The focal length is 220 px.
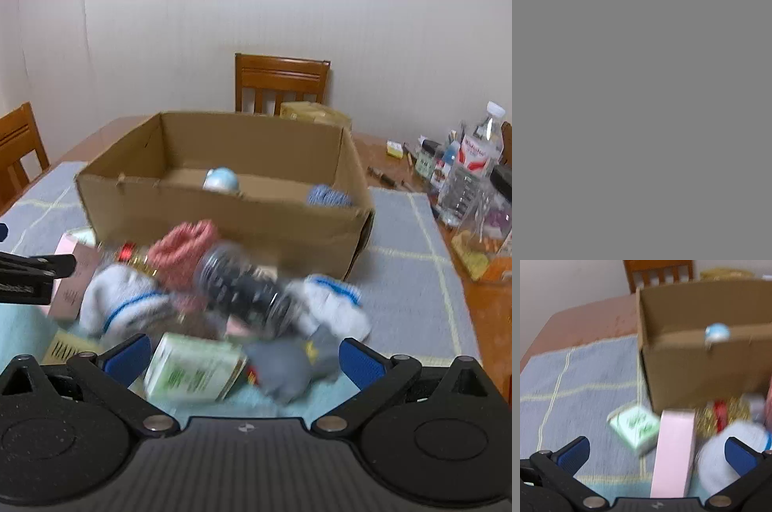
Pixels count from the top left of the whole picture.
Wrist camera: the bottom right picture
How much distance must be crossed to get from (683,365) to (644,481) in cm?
12.6

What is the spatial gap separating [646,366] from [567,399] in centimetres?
17.3

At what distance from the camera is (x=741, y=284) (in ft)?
1.14

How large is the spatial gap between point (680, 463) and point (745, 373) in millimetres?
119

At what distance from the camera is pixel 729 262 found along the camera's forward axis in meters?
1.08

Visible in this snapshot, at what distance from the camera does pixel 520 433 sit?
283mm

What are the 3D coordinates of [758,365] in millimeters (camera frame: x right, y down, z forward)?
(119, -22, 205)

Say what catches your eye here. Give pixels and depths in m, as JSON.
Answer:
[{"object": "white-and-blue round toy", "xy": [717, 333], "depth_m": 0.326}, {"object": "green-and-white carton", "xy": [635, 426], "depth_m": 0.238}, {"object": "pink box", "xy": [674, 454], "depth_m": 0.170}, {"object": "open cardboard box", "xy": [743, 370], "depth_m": 0.209}, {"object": "wooden table", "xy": [585, 321], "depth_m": 0.564}]

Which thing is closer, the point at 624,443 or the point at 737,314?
the point at 624,443

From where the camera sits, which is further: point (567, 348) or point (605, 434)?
point (567, 348)

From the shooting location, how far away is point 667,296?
36.6 cm

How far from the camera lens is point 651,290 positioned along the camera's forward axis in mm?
357

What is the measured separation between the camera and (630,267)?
1034 millimetres

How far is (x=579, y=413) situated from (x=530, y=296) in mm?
1202

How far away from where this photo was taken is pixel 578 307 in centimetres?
67.6

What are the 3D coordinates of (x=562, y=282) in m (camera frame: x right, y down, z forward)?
(-0.499, -0.614, 1.103)

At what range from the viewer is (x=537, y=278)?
106.2 centimetres

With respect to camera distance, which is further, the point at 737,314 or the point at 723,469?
the point at 737,314
